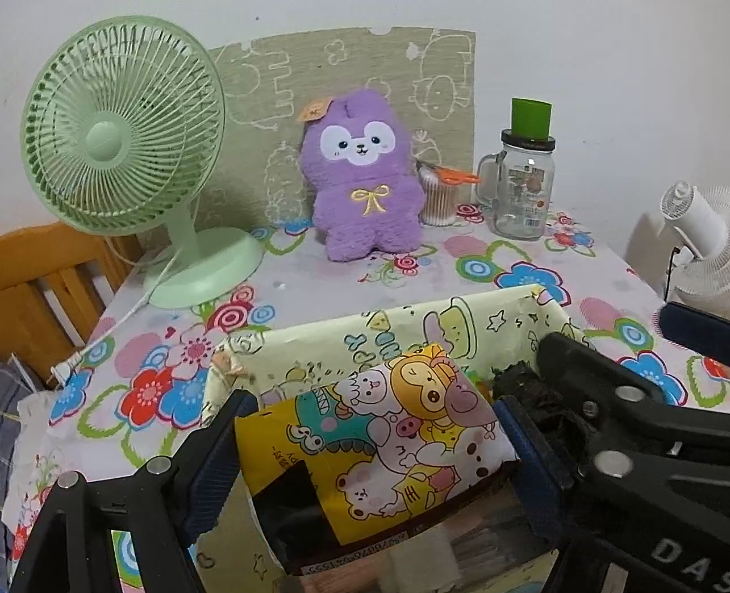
Input: Find the distance between pixel (x=567, y=95) and the camera. Measure in centimeters. Answer in a sentence.
Output: The distance from the camera to pixel (x=567, y=95) comes out to 44.2 centimetres.
Input: How far away from the viewer does pixel (x=549, y=49) sit (centimeters)? Tell me briefly.
Output: The scene depth at pixel (x=549, y=49) is 39.4 centimetres.
Input: Depth of pixel (x=437, y=265) from the viewer (centimeters)? Tell me briefly.
Output: In camera coordinates, pixel (x=437, y=265) has a depth of 39.6 centimetres.
Input: Say which is nearer to the lens: pixel (x=208, y=338) or pixel (x=257, y=78). Answer in a sentence.
Output: Out of pixel (x=208, y=338) and pixel (x=257, y=78), closest to the camera is pixel (x=208, y=338).
Input: Please tell me the depth of pixel (x=336, y=294) as seen from the camera. Measure in centimeters. Tell me briefly.
Output: The distance between the lens and pixel (x=336, y=294) is 36.8 centimetres.
Input: i need the depth for pixel (x=192, y=179)
Measure in centimeters. Tell me briefly.
Output: Pixel (x=192, y=179) appears at a camera distance of 28.8 centimetres.
